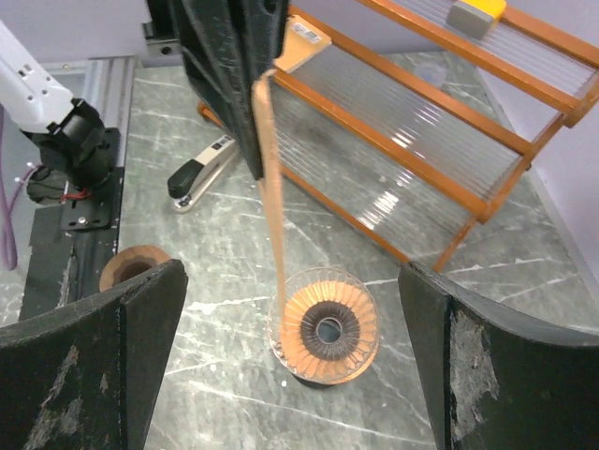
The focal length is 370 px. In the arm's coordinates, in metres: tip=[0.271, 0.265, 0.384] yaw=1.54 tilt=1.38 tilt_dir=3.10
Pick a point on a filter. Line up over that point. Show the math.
Filter: at (325, 342)
Going straight down, the gripper lands at: (290, 356)
Gap right in the picture ≈ 0.036 m
Gap up in the picture ≈ 0.015 m
Picture right, in the arm's axes = (cos(yaw), sin(yaw)) = (cos(1.54), sin(1.54)) = (0.031, 1.000)
Picture up, in the arm's axes = (-sin(yaw), cos(yaw)) = (-1.000, 0.031)
Move = gap right × picture right + gap up × picture up = 0.036 × (0.031, 1.000) + 0.015 × (-1.000, 0.031) = (-0.014, 0.036) m
New position = tip + move = (0.271, 0.265) + (-0.014, 0.036) = (0.257, 0.301) m
Distance to move = √((-0.014)² + 0.036²) = 0.039 m
Already lined up (within 0.02 m)? 0.039 ≥ 0.02, so no
